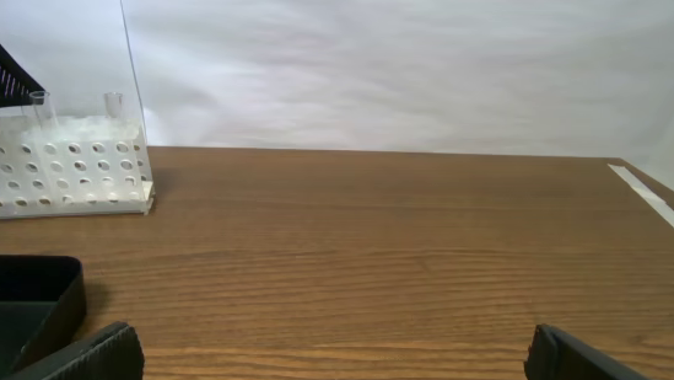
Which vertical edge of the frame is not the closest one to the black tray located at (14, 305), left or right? right
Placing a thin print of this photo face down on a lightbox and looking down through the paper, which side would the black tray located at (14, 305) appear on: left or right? right
